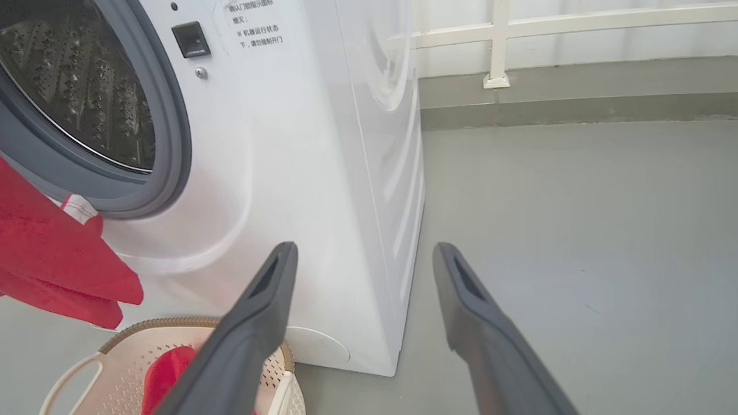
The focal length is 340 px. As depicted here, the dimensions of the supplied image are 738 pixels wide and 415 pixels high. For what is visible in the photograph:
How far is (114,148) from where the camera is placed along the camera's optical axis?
514mm

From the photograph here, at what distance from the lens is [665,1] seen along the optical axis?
0.76m

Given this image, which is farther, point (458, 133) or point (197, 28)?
point (458, 133)

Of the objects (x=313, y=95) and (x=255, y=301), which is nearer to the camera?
(x=255, y=301)

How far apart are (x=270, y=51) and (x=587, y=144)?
82.9 centimetres

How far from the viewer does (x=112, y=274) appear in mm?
298

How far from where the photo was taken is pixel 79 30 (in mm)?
490

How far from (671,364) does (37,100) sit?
84.3 centimetres

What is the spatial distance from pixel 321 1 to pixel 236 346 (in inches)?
7.70

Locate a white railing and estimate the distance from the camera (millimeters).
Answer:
(500, 16), 809 millimeters

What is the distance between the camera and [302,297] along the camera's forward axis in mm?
356

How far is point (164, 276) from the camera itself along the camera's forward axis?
1.292ft

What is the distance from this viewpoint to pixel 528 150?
0.81 m

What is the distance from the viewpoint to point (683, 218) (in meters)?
0.60

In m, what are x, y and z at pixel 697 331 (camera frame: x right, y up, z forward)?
(0.427, -0.162, 0.446)

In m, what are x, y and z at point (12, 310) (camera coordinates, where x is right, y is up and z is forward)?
(-0.779, -0.228, 0.687)

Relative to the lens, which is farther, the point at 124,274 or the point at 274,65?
the point at 124,274

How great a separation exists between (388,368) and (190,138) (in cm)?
34.1

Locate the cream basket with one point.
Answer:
[82,378]
